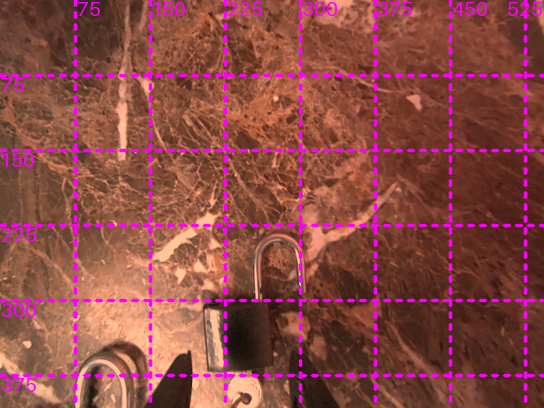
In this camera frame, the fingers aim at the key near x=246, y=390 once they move down.
